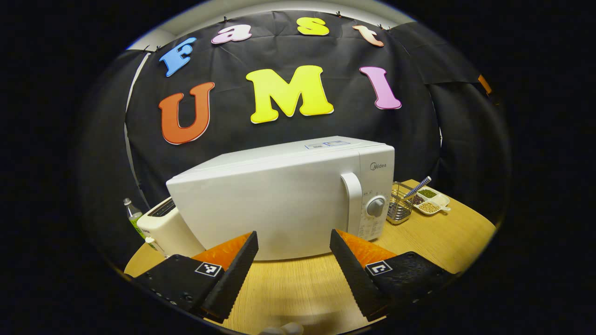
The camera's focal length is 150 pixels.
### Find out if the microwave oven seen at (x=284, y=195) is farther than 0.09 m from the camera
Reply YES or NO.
YES.

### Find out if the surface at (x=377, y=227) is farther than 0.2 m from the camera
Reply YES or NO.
YES.

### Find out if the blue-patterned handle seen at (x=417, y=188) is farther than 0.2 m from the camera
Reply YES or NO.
YES.

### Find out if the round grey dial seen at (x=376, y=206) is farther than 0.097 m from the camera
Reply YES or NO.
YES.

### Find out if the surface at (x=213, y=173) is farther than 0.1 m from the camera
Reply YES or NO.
YES.

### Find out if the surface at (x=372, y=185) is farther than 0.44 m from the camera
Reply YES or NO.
NO.

